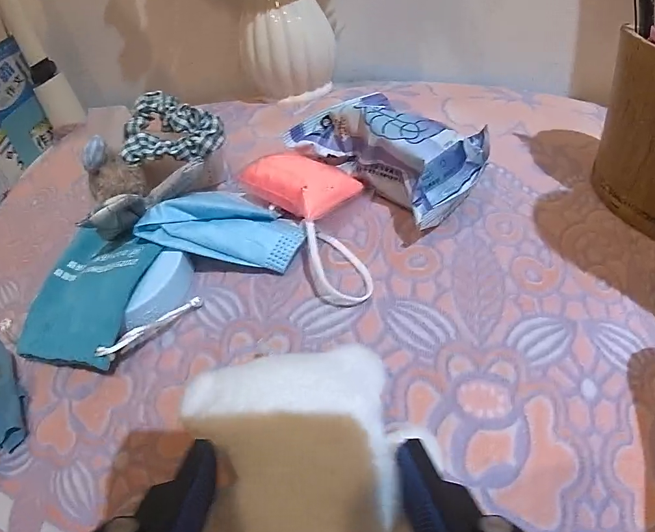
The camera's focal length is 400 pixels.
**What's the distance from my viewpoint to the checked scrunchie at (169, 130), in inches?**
9.2 in

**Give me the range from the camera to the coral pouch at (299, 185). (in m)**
0.210 m

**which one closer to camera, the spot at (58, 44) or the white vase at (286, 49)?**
The white vase at (286, 49)

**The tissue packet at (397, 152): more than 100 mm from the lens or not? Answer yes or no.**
Yes

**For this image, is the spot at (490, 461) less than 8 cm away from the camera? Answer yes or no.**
No

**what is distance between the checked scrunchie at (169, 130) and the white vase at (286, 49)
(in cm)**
15.3 cm

